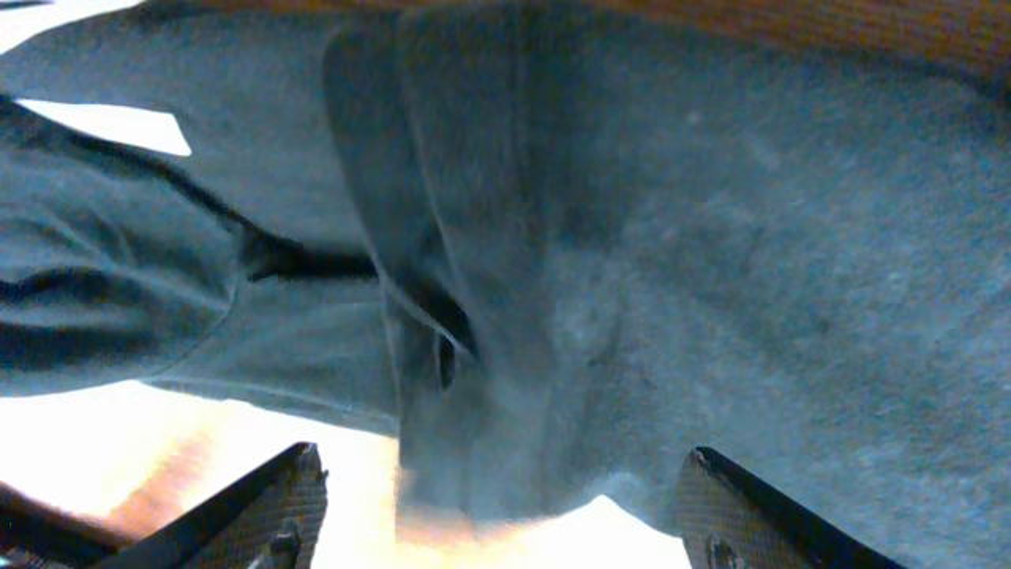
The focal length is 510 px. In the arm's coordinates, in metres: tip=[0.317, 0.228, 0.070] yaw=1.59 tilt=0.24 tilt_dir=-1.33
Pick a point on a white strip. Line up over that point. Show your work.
White strip: pixel (146, 128)
Going straight down, the gripper lands at: (552, 307)
Gap right in the picture ≈ -0.128 m
Gap up in the picture ≈ 0.044 m
Picture right, in the arm's axes = (cos(yaw), sin(yaw)) = (cos(1.59), sin(1.59)) = (-0.019, 1.000)
Picture up, in the arm's axes = (-sin(yaw), cos(yaw)) = (-1.000, -0.019)
Move = gap right * picture right + gap up * picture up = -0.128 * (-0.019, 1.000) + 0.044 * (-1.000, -0.019) = (-0.042, -0.129) m
New position = tip + move = (0.317, 0.228) + (-0.042, -0.129) = (0.275, 0.099) m
Length of the move = sqrt((-0.042)^2 + (-0.129)^2) = 0.136 m
Lined up before the move (within 0.02 m)? 0.136 >= 0.02, so no
